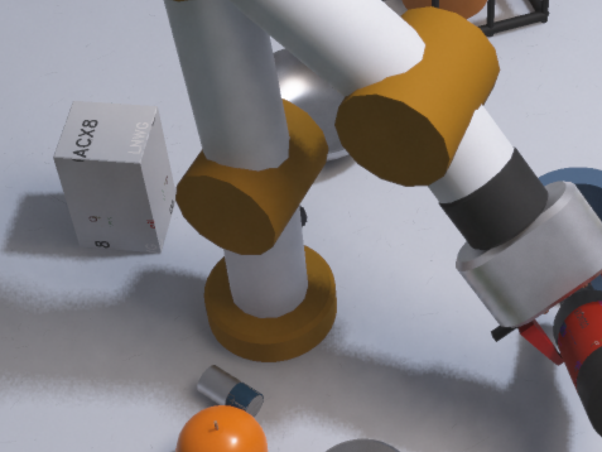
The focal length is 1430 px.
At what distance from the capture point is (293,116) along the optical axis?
109.1 cm

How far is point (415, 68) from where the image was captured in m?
0.958

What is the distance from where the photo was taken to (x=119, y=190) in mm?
1233

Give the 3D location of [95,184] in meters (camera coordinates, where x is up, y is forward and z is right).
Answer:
(0.035, 1.233, -0.177)

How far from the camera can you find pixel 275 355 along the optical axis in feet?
3.925

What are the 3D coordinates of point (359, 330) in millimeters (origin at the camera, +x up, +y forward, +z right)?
(-89, 1224, 50)

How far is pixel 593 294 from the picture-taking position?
106.2 cm

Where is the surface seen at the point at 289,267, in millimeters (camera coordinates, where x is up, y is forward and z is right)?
(-33, 1156, -9)

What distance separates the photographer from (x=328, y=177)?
52.73 inches

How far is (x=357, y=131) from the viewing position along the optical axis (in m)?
0.983

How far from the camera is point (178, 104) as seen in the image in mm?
1415

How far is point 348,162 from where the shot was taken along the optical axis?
4.428 feet
